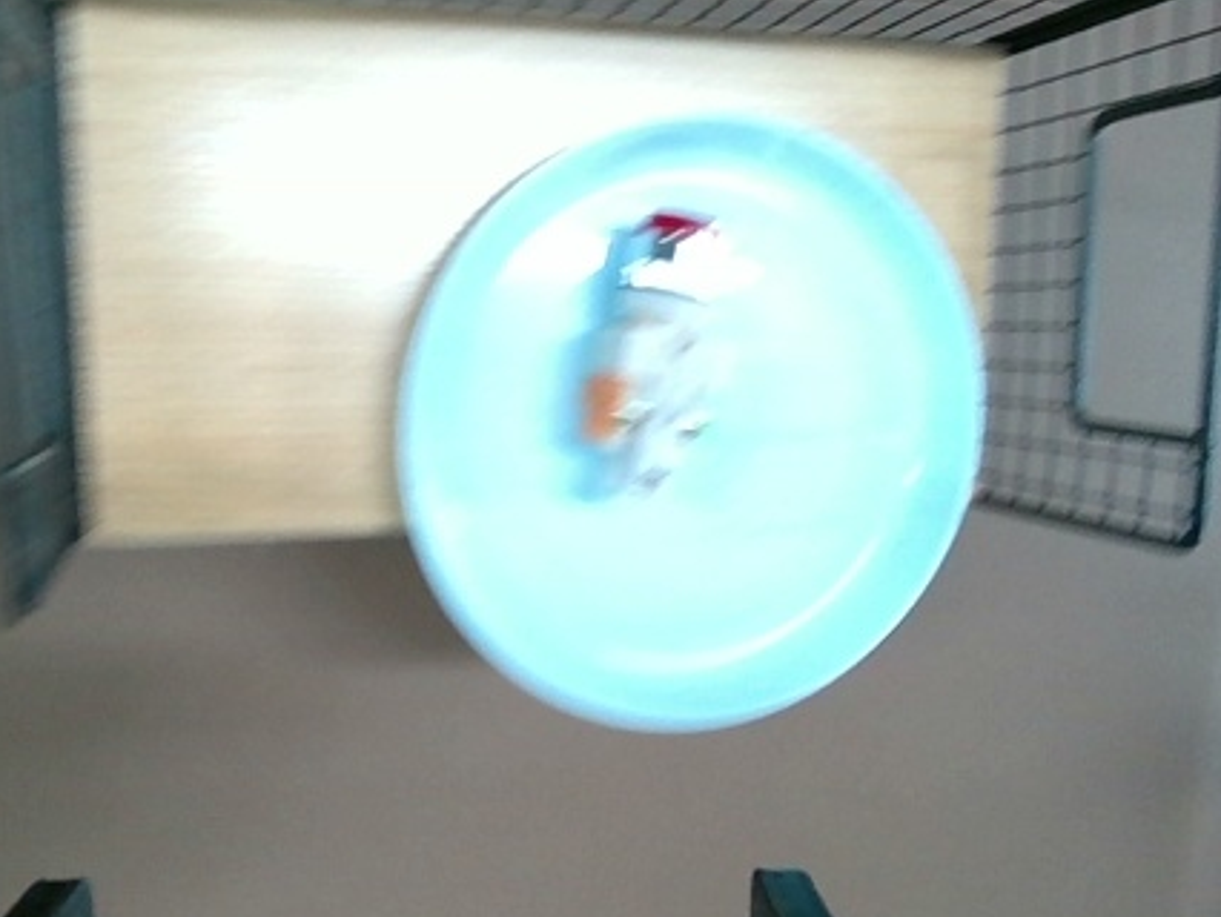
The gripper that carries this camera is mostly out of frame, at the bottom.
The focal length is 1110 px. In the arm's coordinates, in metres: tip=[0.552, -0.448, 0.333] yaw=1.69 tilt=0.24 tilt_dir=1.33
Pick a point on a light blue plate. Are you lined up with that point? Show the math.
Light blue plate: at (697, 603)
Spot straight below the gripper: (305, 497)
Error right in the image ≈ 0.113 m
Error up in the image ≈ -0.012 m
Image right, in the arm's axes = (cos(yaw), sin(yaw)) = (cos(1.69), sin(1.69)) = (-0.119, 0.993)
Image up, in the arm's axes = (-sin(yaw), cos(yaw)) = (-0.993, -0.119)
Move = error right · image right + error up · image up = 0.113 · (-0.119, 0.993) + (-0.012) · (-0.993, -0.119) = (-0.002, 0.114) m
New position = tip + move = (0.552, -0.448) + (-0.002, 0.114) = (0.550, -0.334) m
Length of the move = √((-0.002)² + 0.114²) = 0.114 m
Lined up (within 0.02 m)? 0.114 ≥ 0.02, so no
